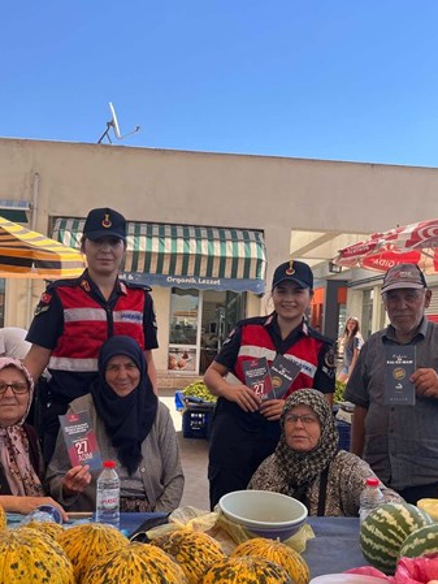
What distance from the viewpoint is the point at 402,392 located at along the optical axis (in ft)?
9.55

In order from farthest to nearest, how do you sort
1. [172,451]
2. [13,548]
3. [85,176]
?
[85,176] → [172,451] → [13,548]

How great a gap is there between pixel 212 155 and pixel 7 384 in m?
12.5

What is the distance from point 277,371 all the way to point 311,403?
434 millimetres

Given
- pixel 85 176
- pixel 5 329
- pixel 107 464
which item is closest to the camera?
pixel 107 464

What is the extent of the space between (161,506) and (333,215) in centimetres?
1260

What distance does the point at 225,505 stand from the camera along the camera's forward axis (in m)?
2.12

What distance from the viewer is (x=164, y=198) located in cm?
1441

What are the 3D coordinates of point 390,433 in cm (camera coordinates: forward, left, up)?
(310, -95, -78)

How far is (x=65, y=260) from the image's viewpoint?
23.0ft

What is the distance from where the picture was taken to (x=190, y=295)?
1535 centimetres

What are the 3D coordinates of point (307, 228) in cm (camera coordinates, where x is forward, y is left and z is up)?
(1482, -225, 160)

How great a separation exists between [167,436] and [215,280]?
10420mm

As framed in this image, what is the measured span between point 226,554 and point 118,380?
4.61 ft

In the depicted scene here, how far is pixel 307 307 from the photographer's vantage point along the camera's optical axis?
3.53 m

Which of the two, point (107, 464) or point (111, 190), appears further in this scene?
point (111, 190)

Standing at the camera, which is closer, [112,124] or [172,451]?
[172,451]

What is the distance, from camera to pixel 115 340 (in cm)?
309

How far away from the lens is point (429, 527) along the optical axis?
5.40 ft

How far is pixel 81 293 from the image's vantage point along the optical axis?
3401mm

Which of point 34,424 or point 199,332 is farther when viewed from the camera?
point 199,332

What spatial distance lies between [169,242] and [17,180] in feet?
13.1

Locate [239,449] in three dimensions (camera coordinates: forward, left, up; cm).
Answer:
(334, -12, -94)
